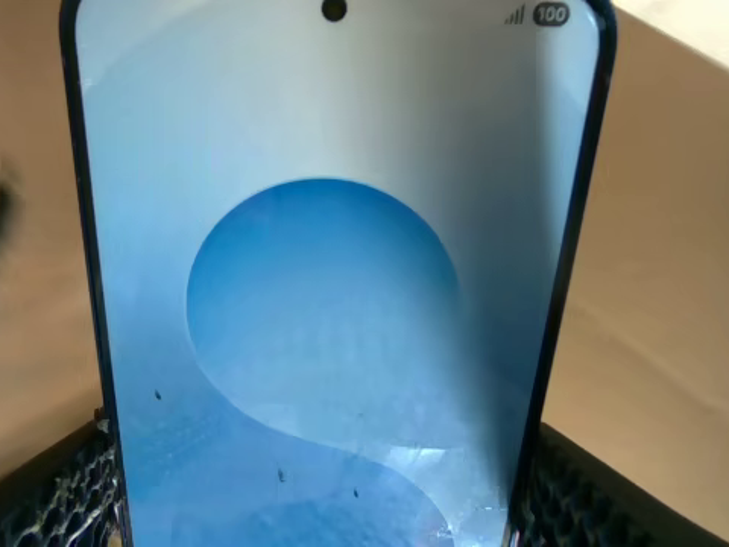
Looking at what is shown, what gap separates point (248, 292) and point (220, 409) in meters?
0.02

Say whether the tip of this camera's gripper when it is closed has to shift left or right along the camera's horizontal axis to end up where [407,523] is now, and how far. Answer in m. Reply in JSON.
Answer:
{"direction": "right", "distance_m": 0.017}

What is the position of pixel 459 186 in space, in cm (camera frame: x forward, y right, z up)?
(7.5, 1.4, 1.3)

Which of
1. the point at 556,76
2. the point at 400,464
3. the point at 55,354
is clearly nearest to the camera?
the point at 556,76

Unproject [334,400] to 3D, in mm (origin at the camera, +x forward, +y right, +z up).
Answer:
(85, -5, -22)

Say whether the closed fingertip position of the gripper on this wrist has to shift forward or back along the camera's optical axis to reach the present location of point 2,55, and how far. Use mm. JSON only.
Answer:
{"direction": "forward", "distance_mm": 60}

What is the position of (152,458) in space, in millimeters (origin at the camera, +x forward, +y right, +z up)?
(86, -39, -34)

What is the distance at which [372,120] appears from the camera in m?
0.07

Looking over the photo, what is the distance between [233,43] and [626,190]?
0.89 meters

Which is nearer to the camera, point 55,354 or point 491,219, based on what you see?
point 491,219

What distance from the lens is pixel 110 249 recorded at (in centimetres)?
7.4

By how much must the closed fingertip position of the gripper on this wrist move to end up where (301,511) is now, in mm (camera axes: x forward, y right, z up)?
(-3, -3, -11)

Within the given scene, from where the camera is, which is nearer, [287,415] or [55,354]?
[287,415]

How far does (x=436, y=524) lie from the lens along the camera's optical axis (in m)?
0.09

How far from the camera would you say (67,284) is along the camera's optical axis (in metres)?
0.27

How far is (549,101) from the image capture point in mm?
71

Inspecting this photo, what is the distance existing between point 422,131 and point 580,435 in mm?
918

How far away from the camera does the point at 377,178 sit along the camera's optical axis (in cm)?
7.4

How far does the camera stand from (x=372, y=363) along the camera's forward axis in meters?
0.08

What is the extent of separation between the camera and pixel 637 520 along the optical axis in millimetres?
63

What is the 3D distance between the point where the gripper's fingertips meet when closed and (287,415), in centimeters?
1.4

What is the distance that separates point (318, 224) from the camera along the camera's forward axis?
0.08 m

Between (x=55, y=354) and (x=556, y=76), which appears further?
(x=55, y=354)

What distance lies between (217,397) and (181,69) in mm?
53

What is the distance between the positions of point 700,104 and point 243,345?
37.04 inches

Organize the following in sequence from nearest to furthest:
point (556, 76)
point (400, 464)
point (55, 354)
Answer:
point (556, 76), point (400, 464), point (55, 354)

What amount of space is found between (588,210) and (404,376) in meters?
0.86
